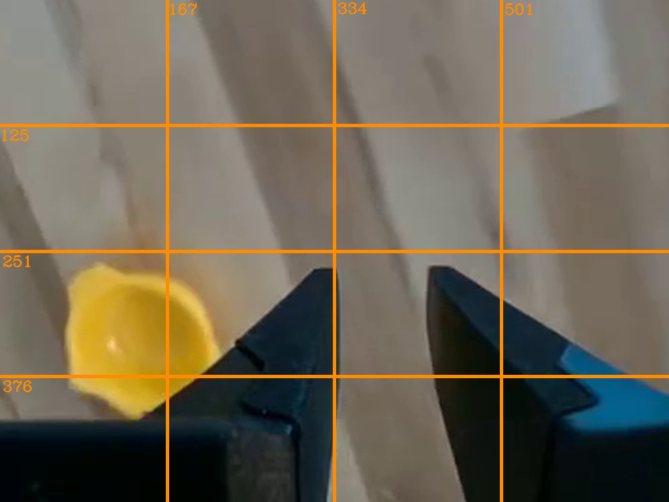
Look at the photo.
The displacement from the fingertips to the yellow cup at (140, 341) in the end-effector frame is eight centimetres to the left, eight centimetres down and ten centimetres forward.
